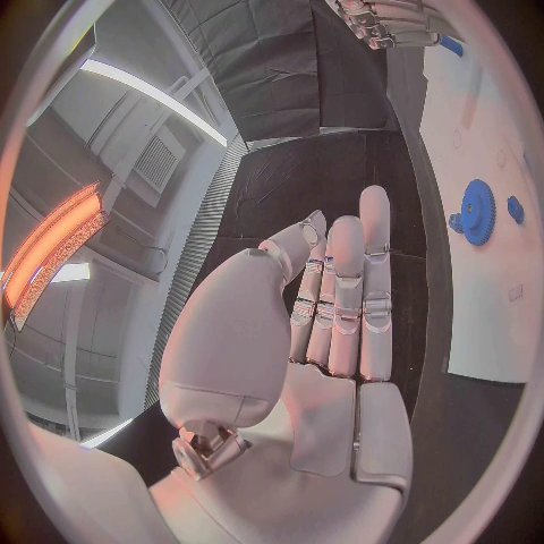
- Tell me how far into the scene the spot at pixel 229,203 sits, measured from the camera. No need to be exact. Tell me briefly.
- The z-distance from the camera to the spot at pixel 229,203 is 1.5 m.
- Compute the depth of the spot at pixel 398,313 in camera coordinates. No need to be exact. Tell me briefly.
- The spot at pixel 398,313 is at a depth of 0.6 m.
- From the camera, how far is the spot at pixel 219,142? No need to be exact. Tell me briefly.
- The distance between the lens and the spot at pixel 219,142 is 1.9 m.
